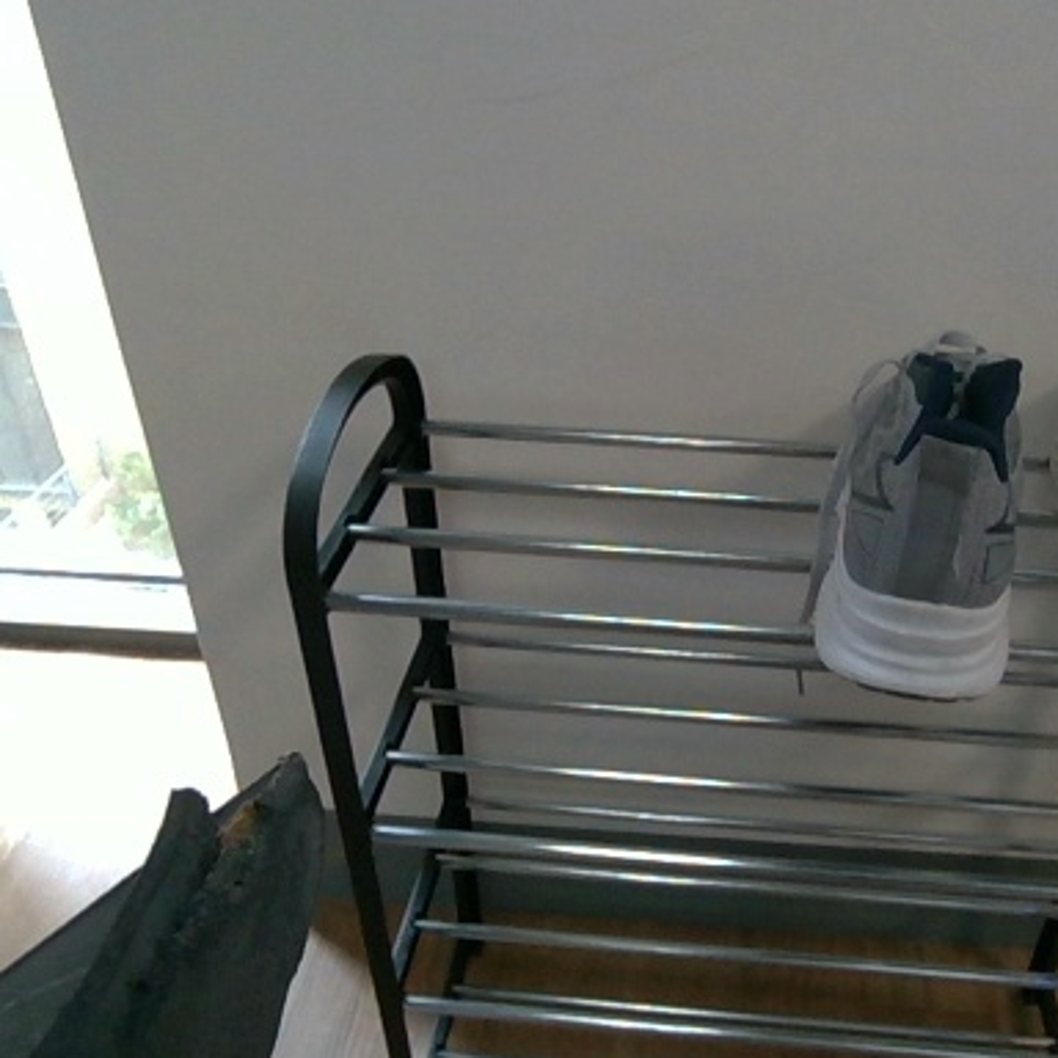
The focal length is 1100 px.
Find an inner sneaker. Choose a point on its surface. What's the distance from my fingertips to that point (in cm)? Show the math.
Where the fingertips would meet: pixel (756, 798), depth ≈ 10.2 cm
Inner sneaker: pixel (924, 538), depth ≈ 44.0 cm
Forward = object depth − fingertip depth = 44.0 − 10.2 = 33.8 cm
Right of the fingertips ≈ 9.7 cm
Down from the fingertips ≈ -3.3 cm
Distance = √(forward² + right² + down²) = √(33.8² + 9.7² + (-3.3)²) = 35.3 cm
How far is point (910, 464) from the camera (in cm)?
43.7
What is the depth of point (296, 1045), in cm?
84.6
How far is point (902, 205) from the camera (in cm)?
57.2
